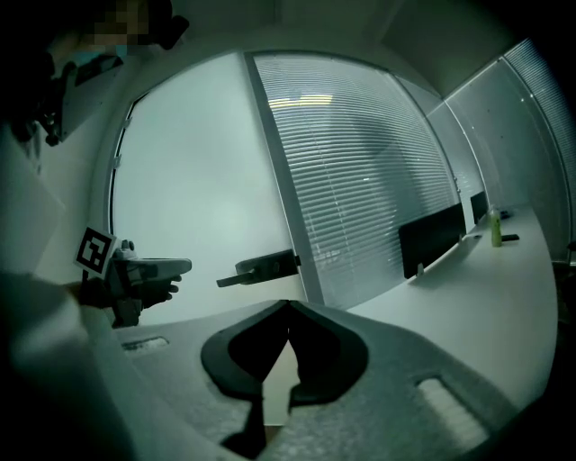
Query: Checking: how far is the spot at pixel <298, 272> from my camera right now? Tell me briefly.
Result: About 35.6 cm from the camera.
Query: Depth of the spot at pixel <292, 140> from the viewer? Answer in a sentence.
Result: It's about 48.4 cm away.
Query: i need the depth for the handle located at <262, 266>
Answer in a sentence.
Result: That's 35.5 cm.
